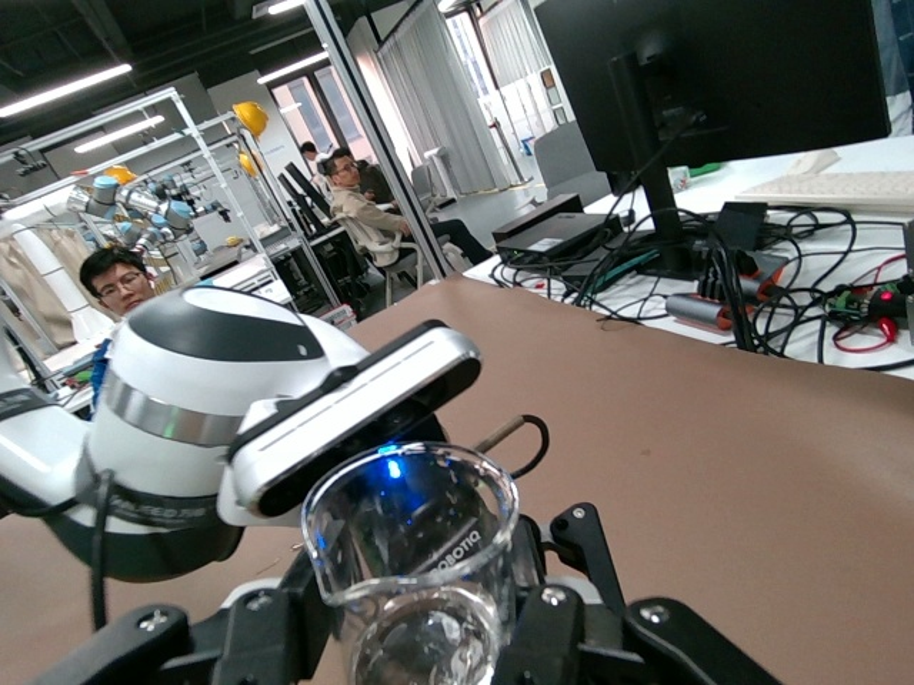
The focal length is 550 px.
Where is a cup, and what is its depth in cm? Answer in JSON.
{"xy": [407, 524], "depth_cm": 16.4}
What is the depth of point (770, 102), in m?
0.692
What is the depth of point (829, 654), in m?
0.307
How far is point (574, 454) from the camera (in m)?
0.558
